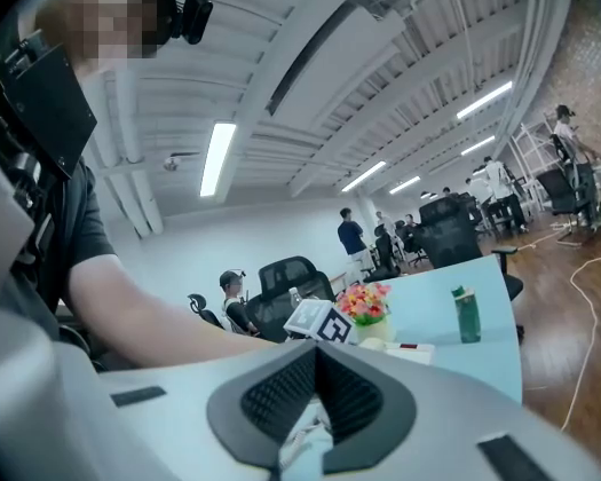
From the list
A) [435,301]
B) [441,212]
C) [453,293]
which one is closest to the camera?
[453,293]

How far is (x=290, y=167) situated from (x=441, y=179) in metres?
4.08

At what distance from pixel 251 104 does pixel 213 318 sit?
2004 mm

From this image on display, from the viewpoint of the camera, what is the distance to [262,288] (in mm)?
828

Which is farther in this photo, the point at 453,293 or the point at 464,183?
the point at 464,183

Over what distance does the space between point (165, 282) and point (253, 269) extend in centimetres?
142.3

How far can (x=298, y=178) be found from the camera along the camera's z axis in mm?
3475

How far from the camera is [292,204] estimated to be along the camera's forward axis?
3.67 metres

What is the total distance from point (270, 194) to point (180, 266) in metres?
2.13

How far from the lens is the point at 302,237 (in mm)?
3501

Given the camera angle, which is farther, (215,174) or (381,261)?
(381,261)

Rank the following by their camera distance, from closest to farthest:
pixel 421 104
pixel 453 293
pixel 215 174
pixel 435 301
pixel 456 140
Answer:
pixel 453 293 < pixel 435 301 < pixel 215 174 < pixel 421 104 < pixel 456 140

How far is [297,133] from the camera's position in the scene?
2.45m

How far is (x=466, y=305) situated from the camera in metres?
0.24

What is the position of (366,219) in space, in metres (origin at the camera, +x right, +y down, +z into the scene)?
(1.716, -0.568, 4.277)

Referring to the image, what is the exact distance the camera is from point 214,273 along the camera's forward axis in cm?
264.8

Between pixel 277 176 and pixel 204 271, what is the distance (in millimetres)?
2216

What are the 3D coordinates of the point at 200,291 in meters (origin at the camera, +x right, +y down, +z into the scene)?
(-1.564, 0.769, 2.475)

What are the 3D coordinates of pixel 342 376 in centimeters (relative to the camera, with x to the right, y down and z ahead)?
(2.0, 6.9, 7.1)

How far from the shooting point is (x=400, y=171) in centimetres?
420.4

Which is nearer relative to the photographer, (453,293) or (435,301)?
(453,293)

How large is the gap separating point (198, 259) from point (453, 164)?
624.4cm

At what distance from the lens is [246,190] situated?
3329mm
